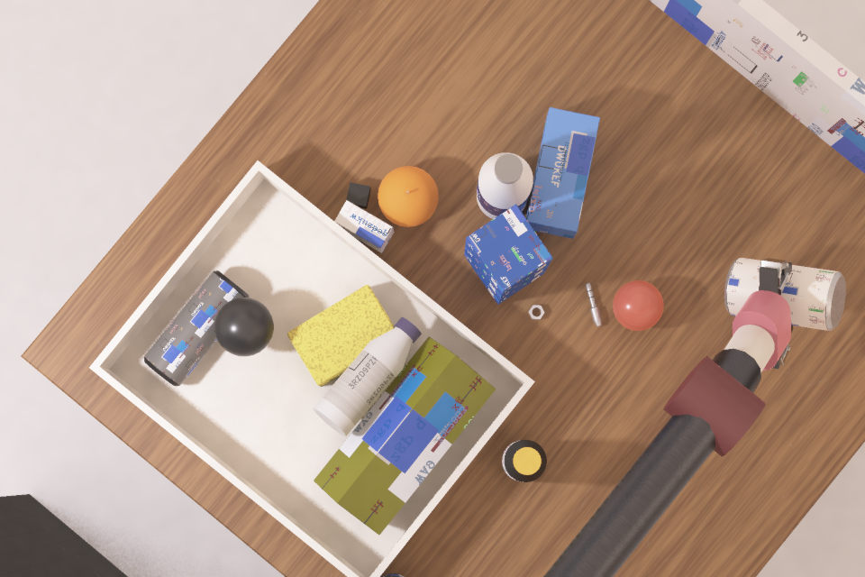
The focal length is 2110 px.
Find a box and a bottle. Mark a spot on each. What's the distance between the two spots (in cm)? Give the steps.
Box: at (404, 435), depth ≈ 234.4 cm
Bottle: at (504, 184), depth ≈ 225.3 cm
Difference across the image ≈ 29.5 cm
Depth difference = 234.4 - 225.3 = 9.1 cm
Total distance = √(difference across the image² + depth difference²) = √(29.5² + 9.1²) = 30.9 cm
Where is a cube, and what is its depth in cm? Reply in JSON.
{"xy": [359, 195], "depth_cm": 243.6}
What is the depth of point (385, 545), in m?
2.42
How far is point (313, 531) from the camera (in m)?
2.43
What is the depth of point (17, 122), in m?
3.35
